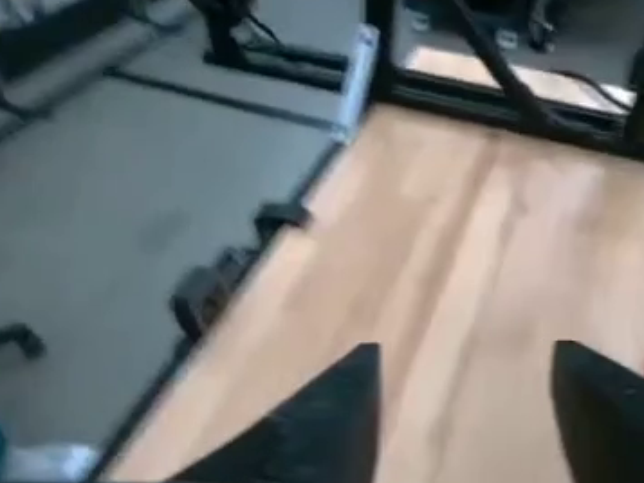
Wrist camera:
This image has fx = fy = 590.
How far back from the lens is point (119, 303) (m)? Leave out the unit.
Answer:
1.70
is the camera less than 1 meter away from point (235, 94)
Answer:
nope
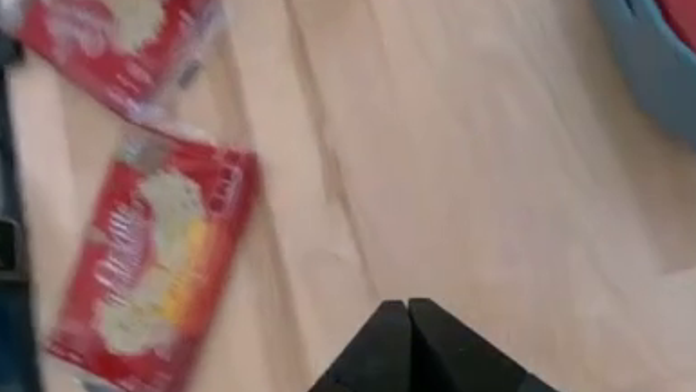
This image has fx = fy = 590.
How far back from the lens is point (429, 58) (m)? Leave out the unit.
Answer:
0.34
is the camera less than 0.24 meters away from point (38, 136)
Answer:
nope
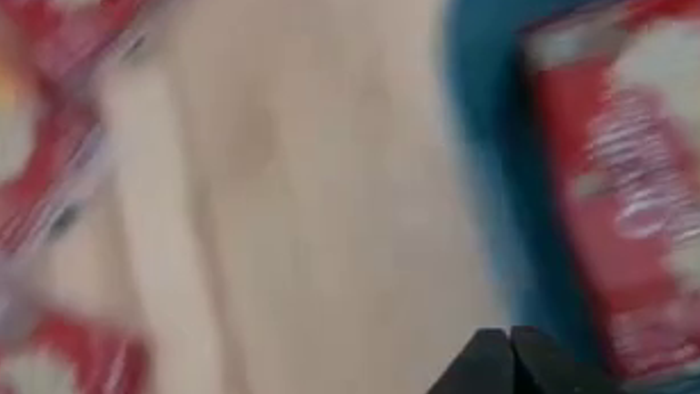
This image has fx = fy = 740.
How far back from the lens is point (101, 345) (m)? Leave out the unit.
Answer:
0.38
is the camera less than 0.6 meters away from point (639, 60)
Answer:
yep
